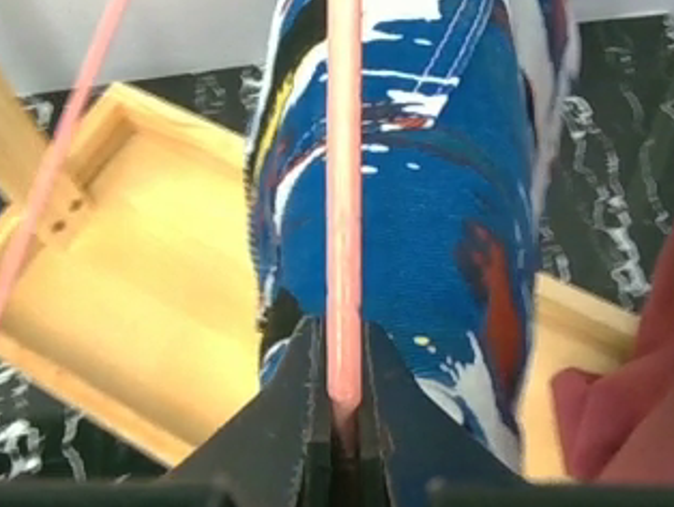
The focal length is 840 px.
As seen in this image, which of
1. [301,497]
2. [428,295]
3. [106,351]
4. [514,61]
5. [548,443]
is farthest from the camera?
[106,351]

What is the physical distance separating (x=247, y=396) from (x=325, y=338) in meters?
0.504

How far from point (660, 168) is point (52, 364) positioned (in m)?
0.493

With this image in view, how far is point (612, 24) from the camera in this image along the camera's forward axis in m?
0.748

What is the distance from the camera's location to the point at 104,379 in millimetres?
634

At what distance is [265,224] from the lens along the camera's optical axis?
216 mm

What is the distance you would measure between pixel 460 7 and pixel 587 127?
1.711 ft

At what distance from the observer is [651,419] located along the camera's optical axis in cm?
41.3

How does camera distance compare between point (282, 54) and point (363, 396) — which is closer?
point (363, 396)

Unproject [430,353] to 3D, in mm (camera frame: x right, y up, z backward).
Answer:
(20, -21, -176)

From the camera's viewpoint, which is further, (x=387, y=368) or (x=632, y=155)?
(x=632, y=155)

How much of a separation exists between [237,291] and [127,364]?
3.87 inches

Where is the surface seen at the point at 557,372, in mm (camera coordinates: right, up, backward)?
(158, -85, -603)

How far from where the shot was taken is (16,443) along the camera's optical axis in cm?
62.6

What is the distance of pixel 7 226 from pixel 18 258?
0.026 metres

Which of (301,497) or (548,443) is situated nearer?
(301,497)

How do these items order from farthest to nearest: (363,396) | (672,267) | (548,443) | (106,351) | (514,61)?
(106,351), (548,443), (672,267), (514,61), (363,396)

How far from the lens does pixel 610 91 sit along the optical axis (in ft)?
2.348

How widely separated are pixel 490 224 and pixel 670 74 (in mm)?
598

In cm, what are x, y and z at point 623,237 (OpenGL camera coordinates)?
(22.5, 1.3, -65.4)

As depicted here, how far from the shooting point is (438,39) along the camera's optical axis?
0.209 m

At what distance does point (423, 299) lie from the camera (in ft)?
0.595

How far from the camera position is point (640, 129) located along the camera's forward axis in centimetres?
69.6
